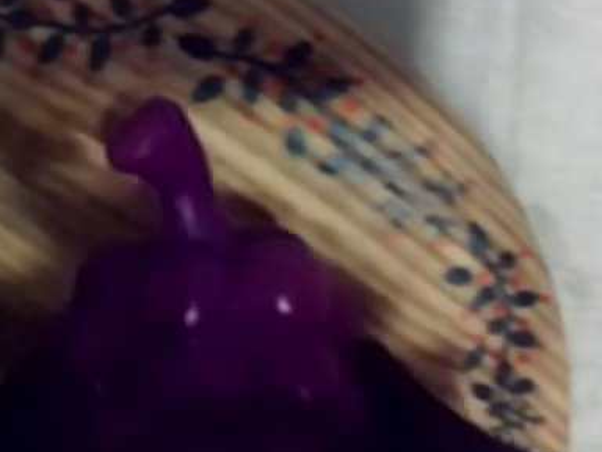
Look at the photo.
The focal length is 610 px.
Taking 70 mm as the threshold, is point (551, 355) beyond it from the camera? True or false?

true

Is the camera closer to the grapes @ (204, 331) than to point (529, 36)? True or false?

true

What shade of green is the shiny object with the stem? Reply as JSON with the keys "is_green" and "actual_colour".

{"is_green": false, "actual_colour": "purple"}

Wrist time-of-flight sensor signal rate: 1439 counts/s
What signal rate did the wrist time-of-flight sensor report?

1439 counts/s

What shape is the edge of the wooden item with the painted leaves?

Its edge is curved, as if it were round or oval.

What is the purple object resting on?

A round wooden board or plate

